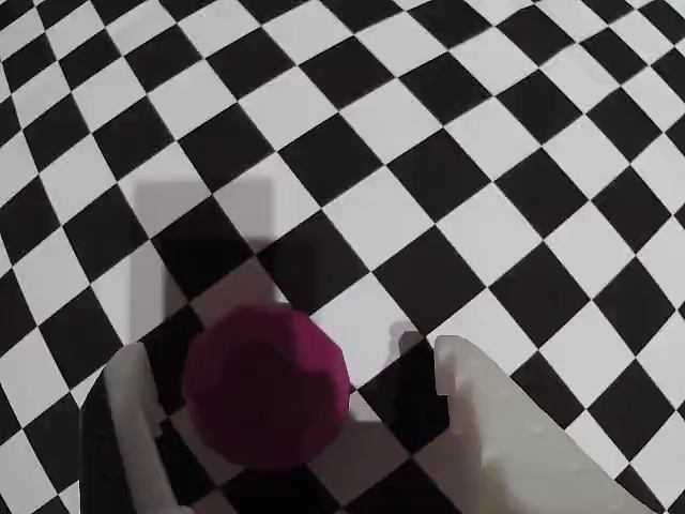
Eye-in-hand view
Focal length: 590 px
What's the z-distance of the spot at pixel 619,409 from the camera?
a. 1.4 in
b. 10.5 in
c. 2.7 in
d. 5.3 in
d
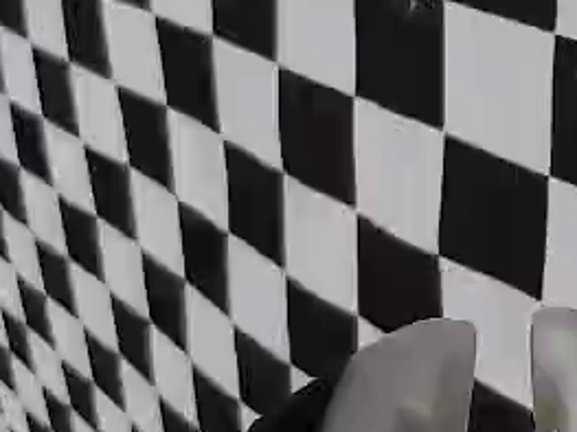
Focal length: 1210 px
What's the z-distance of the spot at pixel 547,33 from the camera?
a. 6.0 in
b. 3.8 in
a
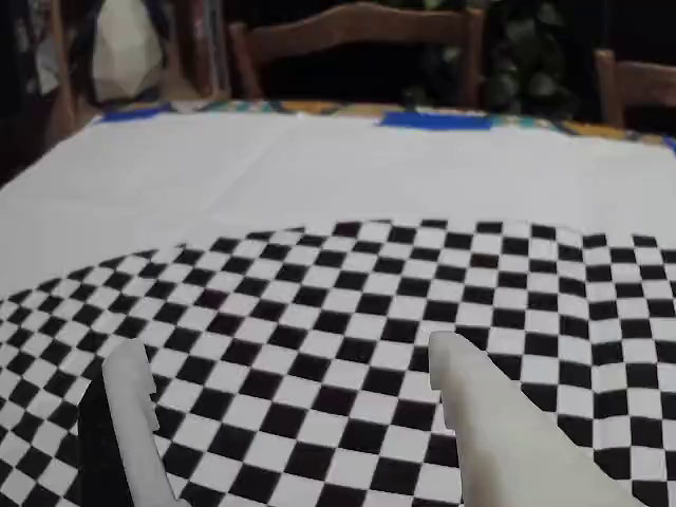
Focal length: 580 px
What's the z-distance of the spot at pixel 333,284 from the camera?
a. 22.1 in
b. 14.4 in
b
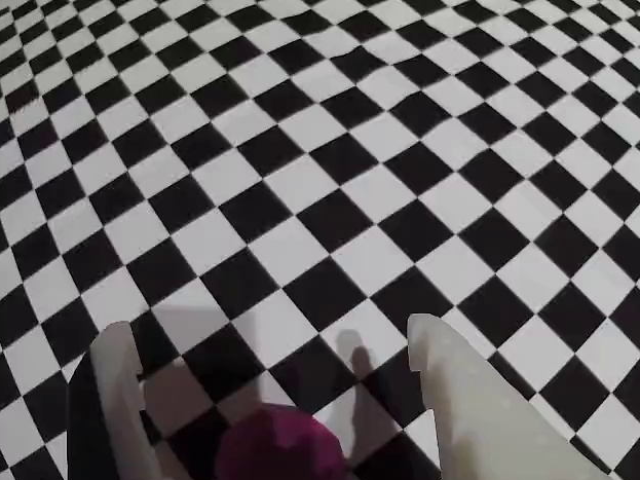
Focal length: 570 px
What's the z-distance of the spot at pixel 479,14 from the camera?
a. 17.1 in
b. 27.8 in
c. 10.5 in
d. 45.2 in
c
